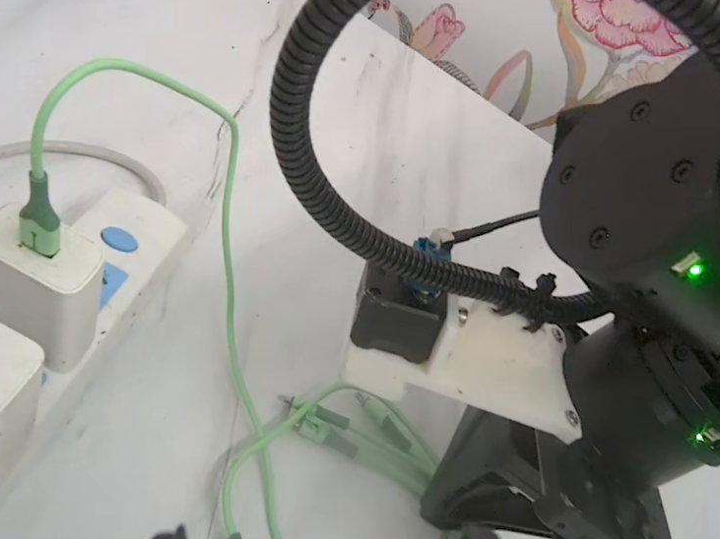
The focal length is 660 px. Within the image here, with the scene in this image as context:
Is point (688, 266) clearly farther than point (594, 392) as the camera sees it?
No

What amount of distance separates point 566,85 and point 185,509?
597mm

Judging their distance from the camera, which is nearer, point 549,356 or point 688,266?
point 688,266

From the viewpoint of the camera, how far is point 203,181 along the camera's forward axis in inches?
17.47

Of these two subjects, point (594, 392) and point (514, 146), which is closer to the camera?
point (594, 392)

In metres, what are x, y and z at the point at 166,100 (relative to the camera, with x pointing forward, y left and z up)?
(0.488, 0.147, 0.122)

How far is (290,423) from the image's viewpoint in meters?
0.347

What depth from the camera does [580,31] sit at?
695 mm

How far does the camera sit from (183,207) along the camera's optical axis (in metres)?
0.422

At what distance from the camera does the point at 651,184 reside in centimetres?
17.5

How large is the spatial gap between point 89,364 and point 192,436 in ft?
0.195

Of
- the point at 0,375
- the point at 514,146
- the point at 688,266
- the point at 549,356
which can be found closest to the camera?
the point at 688,266

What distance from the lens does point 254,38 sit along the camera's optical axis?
0.596 meters

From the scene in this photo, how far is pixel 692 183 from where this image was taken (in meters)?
0.165

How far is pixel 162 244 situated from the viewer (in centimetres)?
35.6

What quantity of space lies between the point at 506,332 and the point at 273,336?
0.172 meters

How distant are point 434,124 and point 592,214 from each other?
443mm

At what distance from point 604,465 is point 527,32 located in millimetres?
579

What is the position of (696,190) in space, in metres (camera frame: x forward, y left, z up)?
(0.163, -0.081, 0.019)

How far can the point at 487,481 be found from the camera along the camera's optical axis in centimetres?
27.5

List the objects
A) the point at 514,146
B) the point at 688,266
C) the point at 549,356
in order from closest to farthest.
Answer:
the point at 688,266
the point at 549,356
the point at 514,146

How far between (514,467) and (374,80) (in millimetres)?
447

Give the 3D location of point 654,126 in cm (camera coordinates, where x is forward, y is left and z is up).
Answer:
(18.2, -8.0, 3.8)
